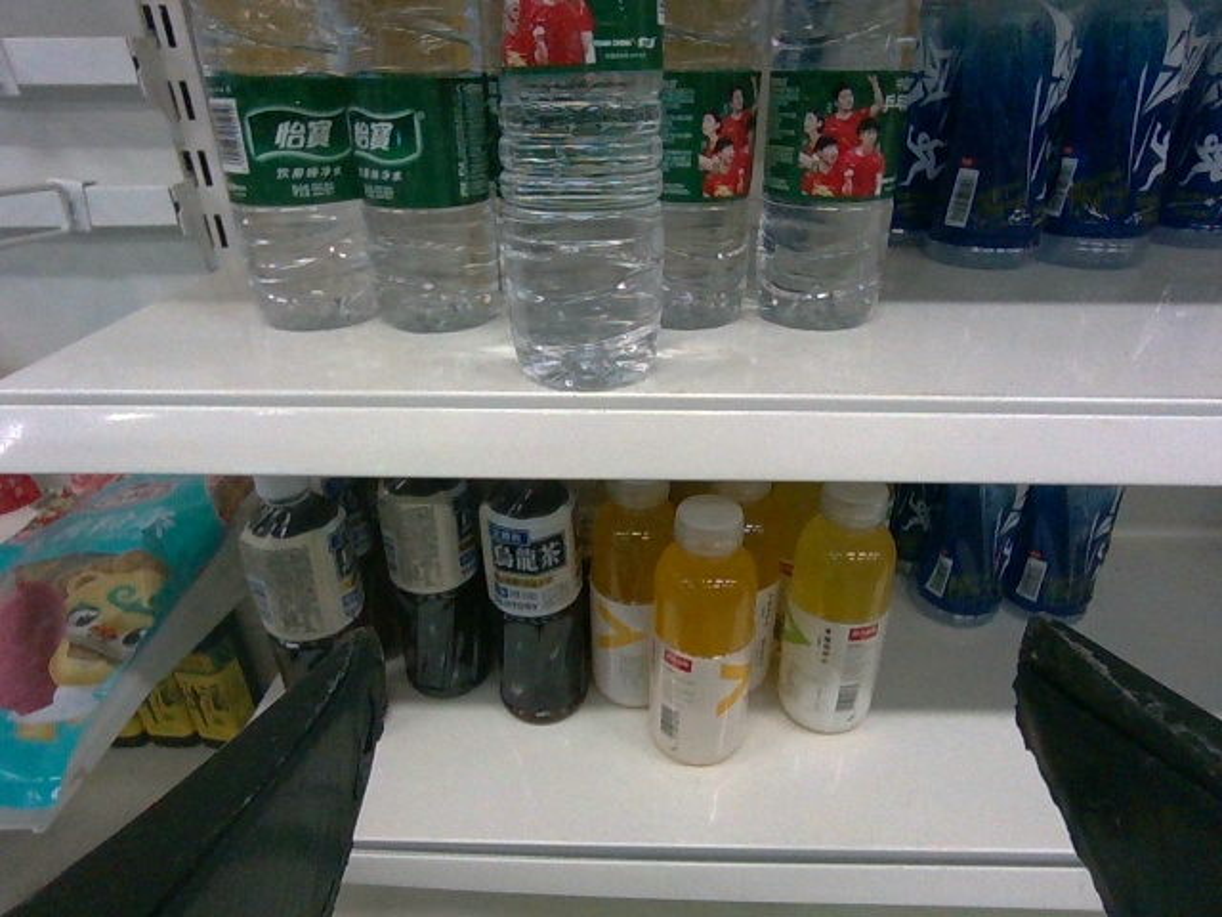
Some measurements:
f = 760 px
- Any idea how wide the yellow drink bottles is (cm)? Digits only.
= 6.2
- I'd like to know the distance between the yellow drink bottles and the smooth white painted shelf. Use cm. Digits only.
= 19.5
- From where this photo was taken, how far away is the smooth white painted shelf (cm)? Digits only.
= 30.8
- What's the distance from my viewpoint to the yellow drink bottles (cm)? Digits only.
= 45.5
